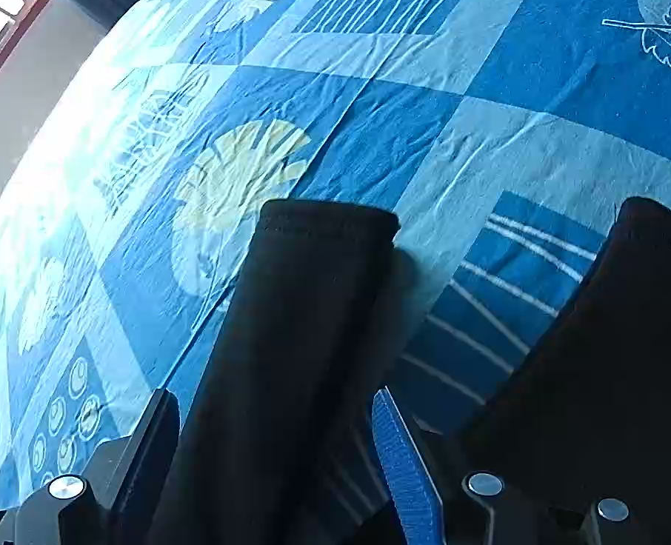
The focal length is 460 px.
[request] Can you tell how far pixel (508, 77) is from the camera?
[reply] Approx. 7.4 inches.
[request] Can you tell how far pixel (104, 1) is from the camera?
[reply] Approx. 83.6 inches.
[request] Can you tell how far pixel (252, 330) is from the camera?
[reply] Approx. 6.8 inches.
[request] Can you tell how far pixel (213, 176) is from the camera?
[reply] Approx. 12.1 inches.
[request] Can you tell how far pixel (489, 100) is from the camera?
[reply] Approx. 7.5 inches.
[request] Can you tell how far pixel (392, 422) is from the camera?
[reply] Approx. 4.0 inches.
